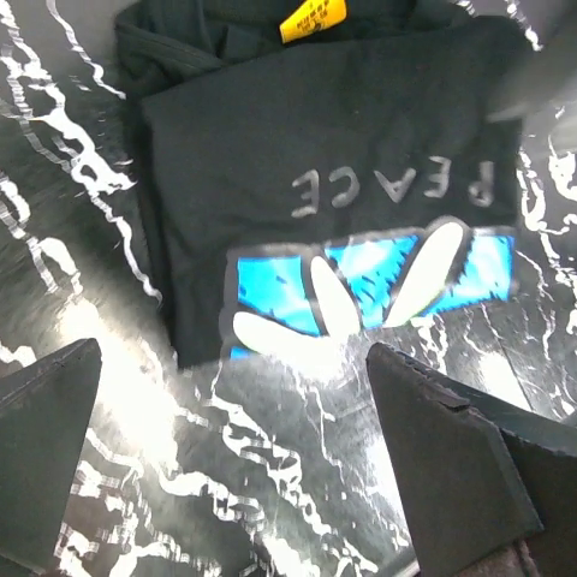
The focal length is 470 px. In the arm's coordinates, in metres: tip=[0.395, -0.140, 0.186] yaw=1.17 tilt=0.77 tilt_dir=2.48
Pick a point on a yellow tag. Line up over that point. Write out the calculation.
Yellow tag: pixel (305, 18)
Where the gripper would land: (178, 291)
Offset right in the picture ≈ 0.078 m
Offset up in the picture ≈ 0.171 m
Picture right, in the arm's axes = (cos(yaw), sin(yaw)) = (cos(1.17), sin(1.17)) = (0.390, 0.921)
Picture up, in the arm's axes = (-sin(yaw), cos(yaw)) = (-0.921, 0.390)
Move = offset right * picture right + offset up * picture up = 0.078 * (0.390, 0.921) + 0.171 * (-0.921, 0.390) = (-0.127, 0.139) m
Goal = tip + move = (0.395, -0.140) + (-0.127, 0.139) = (0.268, -0.001) m
Length of the move = sqrt((-0.127)^2 + 0.139^2) = 0.188 m
Lined up before moving (within 0.02 m)? 0.188 >= 0.02, so no
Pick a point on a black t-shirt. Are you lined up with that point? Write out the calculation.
Black t-shirt: pixel (327, 177)
Where the gripper would land: (178, 291)
Offset right in the picture ≈ 0.090 m
Offset up in the picture ≈ 0.073 m
Picture right, in the arm's axes = (cos(yaw), sin(yaw)) = (cos(1.17), sin(1.17)) = (0.390, 0.921)
Picture up, in the arm's axes = (-sin(yaw), cos(yaw)) = (-0.921, 0.390)
Move = offset right * picture right + offset up * picture up = 0.090 * (0.390, 0.921) + 0.073 * (-0.921, 0.390) = (-0.032, 0.111) m
Goal = tip + move = (0.395, -0.140) + (-0.032, 0.111) = (0.363, -0.029) m
Length of the move = sqrt((-0.032)^2 + 0.111^2) = 0.116 m
Lined up (within 0.02 m)? 0.116 >= 0.02, so no
